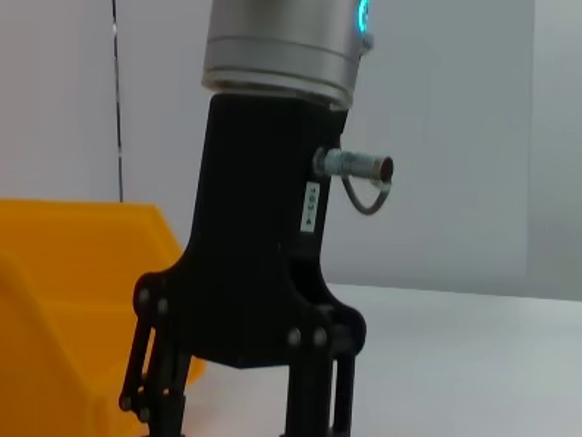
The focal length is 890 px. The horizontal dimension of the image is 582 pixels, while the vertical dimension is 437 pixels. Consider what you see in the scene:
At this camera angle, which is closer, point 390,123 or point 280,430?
point 280,430

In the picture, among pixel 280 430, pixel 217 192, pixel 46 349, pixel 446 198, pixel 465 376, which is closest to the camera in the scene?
pixel 217 192

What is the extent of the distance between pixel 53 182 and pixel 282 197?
2.123 ft

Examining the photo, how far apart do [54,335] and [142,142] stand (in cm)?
51.6

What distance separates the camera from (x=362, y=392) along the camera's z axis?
557mm

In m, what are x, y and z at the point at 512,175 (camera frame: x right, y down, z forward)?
(0.195, -0.038, 0.783)

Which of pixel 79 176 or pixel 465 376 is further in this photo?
pixel 79 176

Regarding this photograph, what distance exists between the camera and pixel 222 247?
0.997 feet

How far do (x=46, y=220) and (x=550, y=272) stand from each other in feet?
7.354

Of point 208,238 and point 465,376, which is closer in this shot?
point 208,238

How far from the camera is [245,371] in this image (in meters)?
0.597

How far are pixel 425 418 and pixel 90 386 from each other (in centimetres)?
21.2

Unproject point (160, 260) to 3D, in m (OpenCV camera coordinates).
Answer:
(-0.074, 0.024, 0.508)

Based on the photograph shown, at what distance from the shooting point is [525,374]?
0.584 meters

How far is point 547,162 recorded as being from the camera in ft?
8.294

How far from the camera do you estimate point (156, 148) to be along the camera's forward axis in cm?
88.3

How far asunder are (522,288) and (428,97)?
0.189m

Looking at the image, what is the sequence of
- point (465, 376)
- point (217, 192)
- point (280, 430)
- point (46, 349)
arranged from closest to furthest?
point (217, 192) < point (46, 349) < point (280, 430) < point (465, 376)

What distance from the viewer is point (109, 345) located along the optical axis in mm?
517

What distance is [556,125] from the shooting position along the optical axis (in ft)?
8.207

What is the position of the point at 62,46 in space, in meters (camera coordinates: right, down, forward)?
(-0.220, -0.166, 0.863)

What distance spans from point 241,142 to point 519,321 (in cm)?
45.3

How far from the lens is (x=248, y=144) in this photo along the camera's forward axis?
0.979ft
